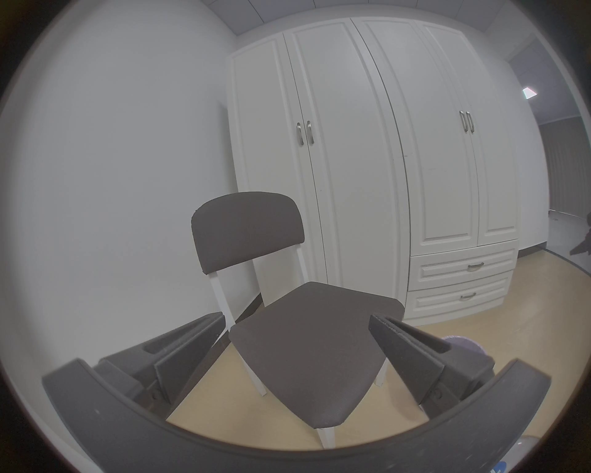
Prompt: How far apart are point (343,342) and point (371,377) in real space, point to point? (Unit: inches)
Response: Somewhere around 3.8 in.

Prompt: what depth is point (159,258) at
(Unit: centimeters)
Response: Roughly 55.3 cm from the viewpoint.

